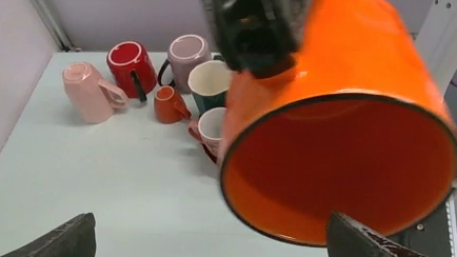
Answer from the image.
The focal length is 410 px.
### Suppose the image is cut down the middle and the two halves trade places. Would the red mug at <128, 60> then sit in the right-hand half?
yes

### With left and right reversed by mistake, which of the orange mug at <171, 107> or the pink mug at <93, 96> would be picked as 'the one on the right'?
the pink mug

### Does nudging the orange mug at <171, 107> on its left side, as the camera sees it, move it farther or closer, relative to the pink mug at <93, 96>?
farther

